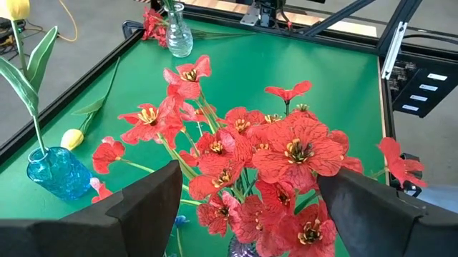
**Measuring sideways from the vase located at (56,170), which edge of the frame, left or right, could a ruler reach in the shortest distance?**
left

**If the photo were rotated 360 degrees, which side would the vase end up on, left or right?**
left

